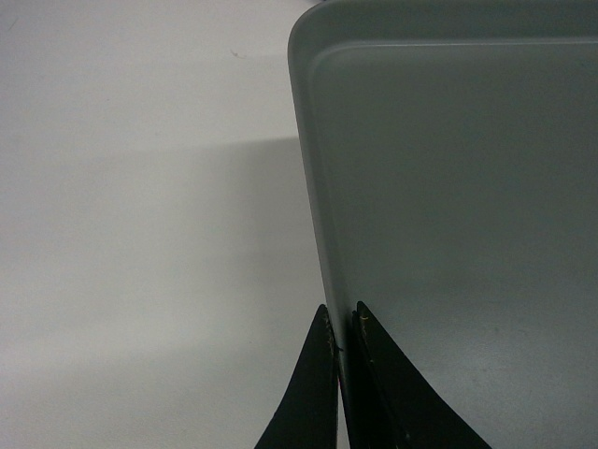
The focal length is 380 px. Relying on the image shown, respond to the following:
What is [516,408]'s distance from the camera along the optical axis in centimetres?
9.4

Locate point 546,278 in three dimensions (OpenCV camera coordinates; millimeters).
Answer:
(73, 15, 112)

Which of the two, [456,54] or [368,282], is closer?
[368,282]

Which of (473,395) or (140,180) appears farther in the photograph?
(140,180)

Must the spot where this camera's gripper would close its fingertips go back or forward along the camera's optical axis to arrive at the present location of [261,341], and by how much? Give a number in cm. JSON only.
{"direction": "forward", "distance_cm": 6.4}

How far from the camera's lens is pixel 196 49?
28.5cm

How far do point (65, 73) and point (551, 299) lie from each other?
0.32 m

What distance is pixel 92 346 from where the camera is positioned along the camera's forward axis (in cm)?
16.2

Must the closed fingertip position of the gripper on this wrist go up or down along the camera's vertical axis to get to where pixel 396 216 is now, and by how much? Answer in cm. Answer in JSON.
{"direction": "up", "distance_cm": 2.7}

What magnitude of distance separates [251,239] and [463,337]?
0.12 meters

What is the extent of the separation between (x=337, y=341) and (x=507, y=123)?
115 mm

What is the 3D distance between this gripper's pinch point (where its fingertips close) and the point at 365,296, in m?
0.01

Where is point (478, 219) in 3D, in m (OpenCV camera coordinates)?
(0.057, -0.003, 0.121)

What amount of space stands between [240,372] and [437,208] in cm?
10.3

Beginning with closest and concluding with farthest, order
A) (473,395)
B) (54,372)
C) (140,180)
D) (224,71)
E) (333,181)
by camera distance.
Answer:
(473,395) → (333,181) → (54,372) → (140,180) → (224,71)

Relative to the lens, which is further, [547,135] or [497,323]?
[547,135]

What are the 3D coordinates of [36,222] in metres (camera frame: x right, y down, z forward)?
(-0.140, -0.004, 0.198)

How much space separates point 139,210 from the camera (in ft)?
0.66

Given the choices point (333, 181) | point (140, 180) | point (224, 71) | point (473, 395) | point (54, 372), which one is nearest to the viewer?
point (473, 395)

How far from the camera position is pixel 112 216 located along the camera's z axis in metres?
0.20

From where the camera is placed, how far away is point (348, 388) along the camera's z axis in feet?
0.28

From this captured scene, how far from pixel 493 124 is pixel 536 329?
8.1 cm

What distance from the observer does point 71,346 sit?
16.2cm

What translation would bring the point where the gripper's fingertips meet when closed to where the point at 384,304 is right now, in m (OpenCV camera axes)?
(0.014, -0.002, 0.005)

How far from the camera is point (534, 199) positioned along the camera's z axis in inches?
4.95

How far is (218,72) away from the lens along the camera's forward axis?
0.27m

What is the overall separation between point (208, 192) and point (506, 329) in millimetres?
161
